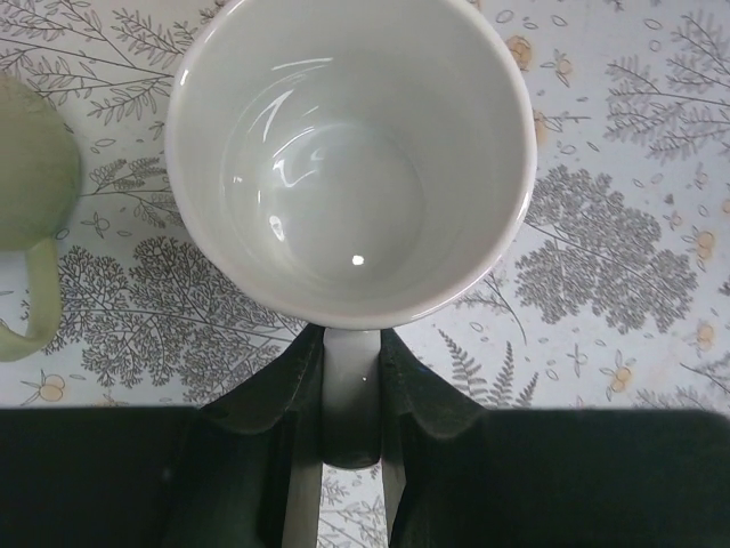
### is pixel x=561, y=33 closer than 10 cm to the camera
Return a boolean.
False

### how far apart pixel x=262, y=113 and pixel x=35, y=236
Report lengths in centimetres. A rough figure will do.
13 cm.

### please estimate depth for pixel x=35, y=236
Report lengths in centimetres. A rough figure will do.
19 cm.

